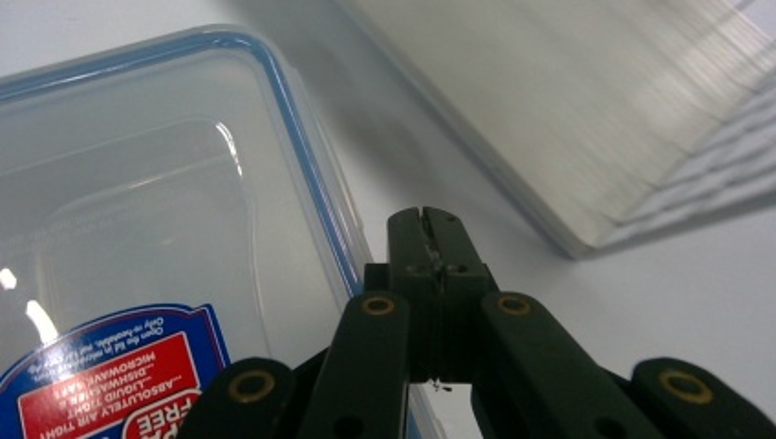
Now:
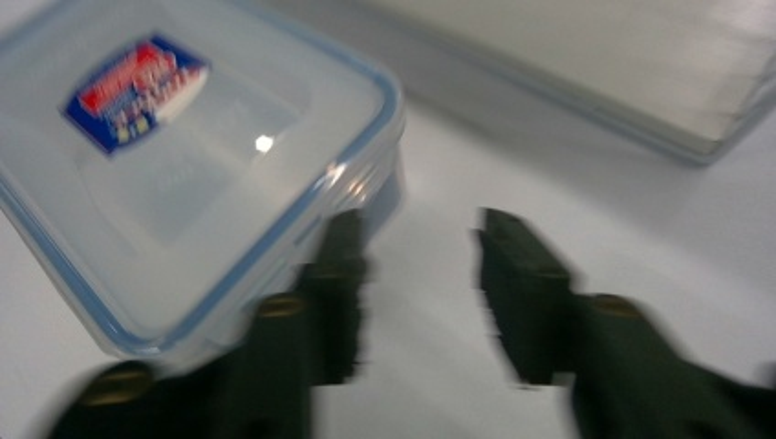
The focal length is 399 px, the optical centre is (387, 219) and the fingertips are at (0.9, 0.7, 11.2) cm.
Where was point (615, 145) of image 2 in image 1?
[500, 214]
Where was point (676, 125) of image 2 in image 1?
[559, 216]
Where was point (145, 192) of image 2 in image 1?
out of view
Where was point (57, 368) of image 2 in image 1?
out of view
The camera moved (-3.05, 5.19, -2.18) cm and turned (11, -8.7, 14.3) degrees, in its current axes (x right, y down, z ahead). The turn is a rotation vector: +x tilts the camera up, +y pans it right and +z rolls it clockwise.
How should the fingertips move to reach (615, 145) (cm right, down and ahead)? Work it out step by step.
In image 1: (500, 214)
Lens distortion: small
With the camera's turn undone = (500, 214) rotated by (-11, 8.7, -14.3) degrees = (575, 255)
Shift in y = 255 - 145 = 110 px
Pixels from centre = 255 - 219 = 36 px
Depth = (focal length * move down - pixels from centre * move ahead) / shift = (399 * 5.19 - 36 * (-2.18)) / 110 = (2070.81 - (-78.48)) / 110 = 2149.29 / 110 = 19.5 cm
Right of the camera: about 11.3 cm
Down from the camera: about -3.6 cm
From the fingertips = (right, down, depth) - fingertips = (11.3, -3.6, 19.5) - (0.9, 0.7, 11.2) = (10.4, -4.3, 8.3) cm
If I closed now, would that point be between the fingertips? no
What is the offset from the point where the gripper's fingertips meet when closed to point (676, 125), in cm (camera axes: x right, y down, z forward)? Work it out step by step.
In image 1: (559, 216)
Lens distortion: small
With the camera's turn undone = (559, 216) rotated by (-11, 8.7, -14.3) degrees = (641, 241)
Shift in y = 241 - 125 = 116 px
Pixels from centre = 241 - 219 = 22 px
Depth = (focal length * move down - pixels from centre * move ahead) / shift = (399 * 5.19 - 22 * (-2.18)) / 116 = (2070.81 - (-47.96)) / 116 = 2118.77 / 116 = 18.3 cm
Right of the camera: about 13.4 cm
Down from the camera: about -4.4 cm
From the fingertips = (right, down, depth) - fingertips = (13.4, -4.4, 18.3) - (0.9, 0.7, 11.2) = (12.5, -5.1, 7.1) cm
If I closed now, would that point be between the fingertips? no
